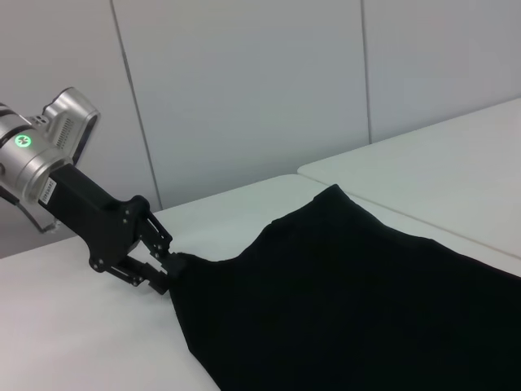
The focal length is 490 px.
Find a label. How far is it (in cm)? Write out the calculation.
Position in the image: (50, 187)
Edge pixels: (43, 203), (52, 179)
Size in pixels = sqrt((52 - 43)**2 + (203 - 179)**2) = 26 px
Physical size ~ 2.5 cm
Distance from the camera = focal length * physical size / size in pixels = 490 * 2.5 / 26 = 47.1 cm
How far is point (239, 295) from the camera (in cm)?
46.2
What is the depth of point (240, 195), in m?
0.747
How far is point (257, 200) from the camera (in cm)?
71.4
